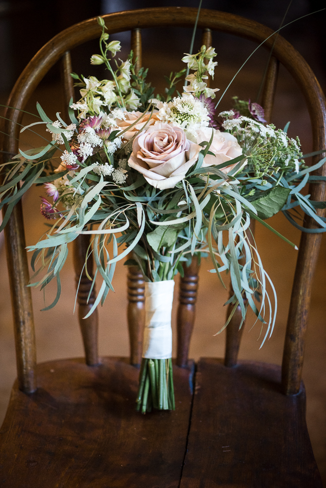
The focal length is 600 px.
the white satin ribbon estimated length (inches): 3.7
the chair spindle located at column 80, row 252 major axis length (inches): 16.5
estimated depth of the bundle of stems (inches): 29.1
